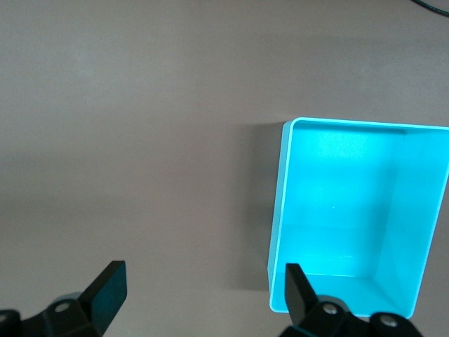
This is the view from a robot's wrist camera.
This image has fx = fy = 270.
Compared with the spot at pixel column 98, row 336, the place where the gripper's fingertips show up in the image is higher.
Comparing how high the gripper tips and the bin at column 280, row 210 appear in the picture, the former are lower.
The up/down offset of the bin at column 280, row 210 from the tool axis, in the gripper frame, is 3 cm down.
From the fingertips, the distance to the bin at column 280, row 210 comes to 27 cm.
